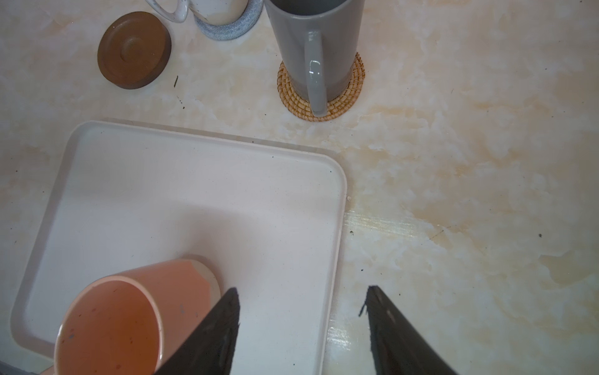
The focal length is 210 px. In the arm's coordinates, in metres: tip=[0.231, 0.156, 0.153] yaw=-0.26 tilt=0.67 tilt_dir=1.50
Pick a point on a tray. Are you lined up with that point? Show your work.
Tray: pixel (157, 196)
Spot straight below the gripper: (319, 252)
Error right in the image ≈ -0.206 m
Error up in the image ≈ 0.063 m
Image right, in the arm's axes = (cos(yaw), sin(yaw)) = (cos(-0.26), sin(-0.26)) = (0.966, -0.257)
Image up, in the arm's axes = (-sin(yaw), cos(yaw)) = (0.257, 0.966)
Move = error right * image right + error up * image up = -0.206 * (0.966, -0.257) + 0.063 * (0.257, 0.966) = (-0.183, 0.114) m
New position = tip + move = (0.231, 0.156) + (-0.183, 0.114) = (0.048, 0.270) m
Length of the move = sqrt((-0.183)^2 + 0.114^2) = 0.216 m
Lined up (within 0.02 m)? 0.216 >= 0.02, so no
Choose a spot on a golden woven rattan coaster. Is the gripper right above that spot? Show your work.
Golden woven rattan coaster: pixel (298, 106)
Spot straight below the gripper: (319, 252)
Error right in the image ≈ -0.023 m
Error up in the image ≈ 0.163 m
Image right, in the arm's axes = (cos(yaw), sin(yaw)) = (cos(-0.26), sin(-0.26)) = (0.966, -0.257)
Image up, in the arm's axes = (-sin(yaw), cos(yaw)) = (0.257, 0.966)
Move = error right * image right + error up * image up = -0.023 * (0.966, -0.257) + 0.163 * (0.257, 0.966) = (0.020, 0.163) m
New position = tip + move = (0.231, 0.156) + (0.020, 0.163) = (0.251, 0.319) m
Length of the move = sqrt(0.020^2 + 0.163^2) = 0.164 m
Lined up (within 0.02 m)? 0.164 >= 0.02, so no
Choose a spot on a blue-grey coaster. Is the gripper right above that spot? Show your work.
Blue-grey coaster: pixel (229, 32)
Spot straight below the gripper: (319, 252)
Error right in the image ≈ -0.117 m
Error up in the image ≈ 0.272 m
Image right, in the arm's axes = (cos(yaw), sin(yaw)) = (cos(-0.26), sin(-0.26)) = (0.966, -0.257)
Image up, in the arm's axes = (-sin(yaw), cos(yaw)) = (0.257, 0.966)
Move = error right * image right + error up * image up = -0.117 * (0.966, -0.257) + 0.272 * (0.257, 0.966) = (-0.043, 0.293) m
New position = tip + move = (0.231, 0.156) + (-0.043, 0.293) = (0.188, 0.449) m
Length of the move = sqrt((-0.043)^2 + 0.293^2) = 0.296 m
Lined up (within 0.02 m)? 0.296 >= 0.02, so no
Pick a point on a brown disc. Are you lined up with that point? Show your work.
Brown disc: pixel (134, 50)
Spot straight below the gripper: (319, 252)
Error right in the image ≈ -0.262 m
Error up in the image ≈ 0.261 m
Image right, in the arm's axes = (cos(yaw), sin(yaw)) = (cos(-0.26), sin(-0.26)) = (0.966, -0.257)
Image up, in the arm's axes = (-sin(yaw), cos(yaw)) = (0.257, 0.966)
Move = error right * image right + error up * image up = -0.262 * (0.966, -0.257) + 0.261 * (0.257, 0.966) = (-0.186, 0.319) m
New position = tip + move = (0.231, 0.156) + (-0.186, 0.319) = (0.045, 0.475) m
Length of the move = sqrt((-0.186)^2 + 0.319^2) = 0.369 m
Lined up (within 0.02 m)? 0.369 >= 0.02, so no
